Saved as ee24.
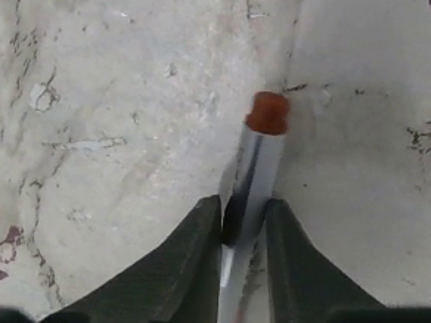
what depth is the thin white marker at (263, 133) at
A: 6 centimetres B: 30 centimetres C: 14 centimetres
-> C
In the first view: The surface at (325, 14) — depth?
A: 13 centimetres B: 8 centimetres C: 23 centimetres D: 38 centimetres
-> A
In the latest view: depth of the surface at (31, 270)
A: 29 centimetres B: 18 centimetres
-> B
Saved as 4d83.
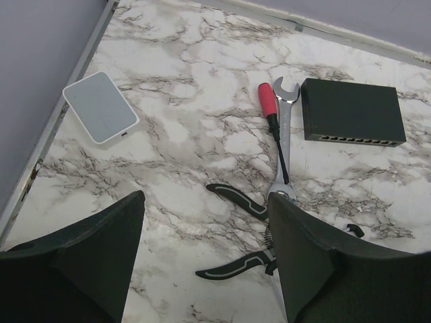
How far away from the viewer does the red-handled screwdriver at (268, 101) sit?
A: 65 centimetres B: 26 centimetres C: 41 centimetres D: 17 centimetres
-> C
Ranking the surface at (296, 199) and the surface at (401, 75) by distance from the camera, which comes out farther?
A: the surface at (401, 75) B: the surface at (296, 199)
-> A
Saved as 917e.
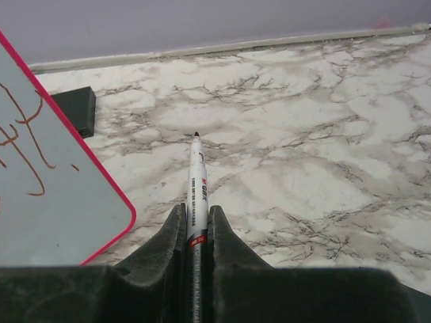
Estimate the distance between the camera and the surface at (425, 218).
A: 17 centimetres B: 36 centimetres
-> B
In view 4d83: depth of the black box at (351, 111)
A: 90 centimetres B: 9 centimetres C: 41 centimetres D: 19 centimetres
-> C
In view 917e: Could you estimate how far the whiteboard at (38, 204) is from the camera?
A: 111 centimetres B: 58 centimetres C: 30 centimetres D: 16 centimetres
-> C
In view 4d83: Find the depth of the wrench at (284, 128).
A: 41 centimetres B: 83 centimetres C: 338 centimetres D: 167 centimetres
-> A
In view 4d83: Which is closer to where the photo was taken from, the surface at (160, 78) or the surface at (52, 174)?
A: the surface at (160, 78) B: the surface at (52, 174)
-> B
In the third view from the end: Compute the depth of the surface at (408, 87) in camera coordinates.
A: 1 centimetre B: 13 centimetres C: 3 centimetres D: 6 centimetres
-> B
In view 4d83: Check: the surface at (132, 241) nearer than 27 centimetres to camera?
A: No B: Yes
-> B
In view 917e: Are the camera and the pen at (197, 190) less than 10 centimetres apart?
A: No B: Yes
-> A
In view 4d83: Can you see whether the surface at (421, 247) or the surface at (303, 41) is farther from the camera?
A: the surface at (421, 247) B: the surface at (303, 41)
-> B
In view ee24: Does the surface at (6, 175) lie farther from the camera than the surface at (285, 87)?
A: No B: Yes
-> B
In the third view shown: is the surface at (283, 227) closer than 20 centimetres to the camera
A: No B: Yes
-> A
